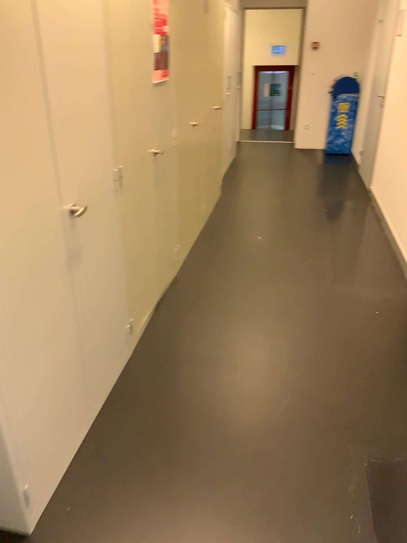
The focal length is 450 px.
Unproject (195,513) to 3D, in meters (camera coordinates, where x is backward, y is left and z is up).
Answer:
(-1.58, 0.03, -0.86)

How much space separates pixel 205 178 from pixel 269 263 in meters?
1.19

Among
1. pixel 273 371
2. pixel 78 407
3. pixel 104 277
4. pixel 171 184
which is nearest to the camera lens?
pixel 78 407

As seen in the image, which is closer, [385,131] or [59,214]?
[59,214]

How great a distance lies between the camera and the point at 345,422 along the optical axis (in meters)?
1.97

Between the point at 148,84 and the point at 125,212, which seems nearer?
the point at 125,212

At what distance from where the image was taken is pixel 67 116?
1.50 m

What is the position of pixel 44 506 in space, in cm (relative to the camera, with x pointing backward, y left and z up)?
(-160, 56, -85)

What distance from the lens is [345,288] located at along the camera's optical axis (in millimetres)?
3066

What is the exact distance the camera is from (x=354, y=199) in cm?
498

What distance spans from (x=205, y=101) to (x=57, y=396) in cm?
302

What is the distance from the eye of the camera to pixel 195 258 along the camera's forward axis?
11.4 feet

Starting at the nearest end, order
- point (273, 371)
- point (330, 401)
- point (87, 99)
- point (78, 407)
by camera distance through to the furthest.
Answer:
point (87, 99), point (78, 407), point (330, 401), point (273, 371)

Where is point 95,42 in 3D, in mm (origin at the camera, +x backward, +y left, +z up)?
(-1633, 387, 806)

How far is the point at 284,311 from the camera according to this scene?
2787 mm

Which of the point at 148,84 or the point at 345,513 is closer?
the point at 345,513

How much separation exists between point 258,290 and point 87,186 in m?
1.62

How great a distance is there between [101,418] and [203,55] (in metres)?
2.93

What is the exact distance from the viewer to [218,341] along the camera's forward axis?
2510 mm

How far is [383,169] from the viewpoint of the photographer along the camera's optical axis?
14.5ft

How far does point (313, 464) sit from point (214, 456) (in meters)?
0.39

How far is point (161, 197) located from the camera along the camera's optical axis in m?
2.74

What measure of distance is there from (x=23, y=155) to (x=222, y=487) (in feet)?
4.37
